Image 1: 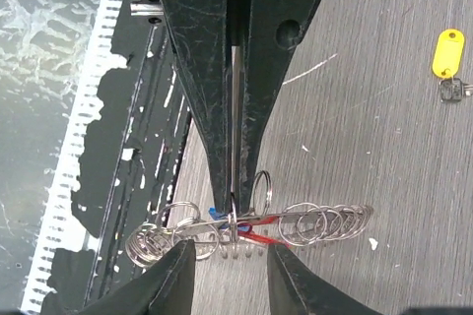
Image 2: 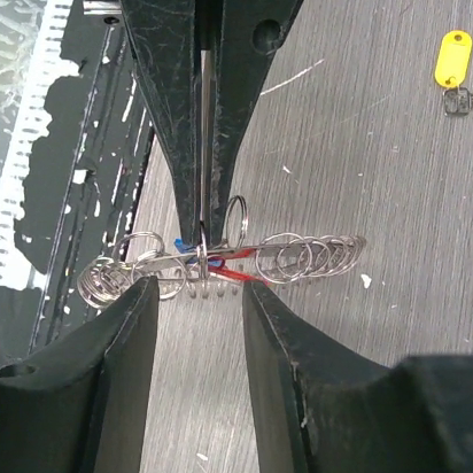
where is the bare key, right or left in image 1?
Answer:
Right.
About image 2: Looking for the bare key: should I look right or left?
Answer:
Right.
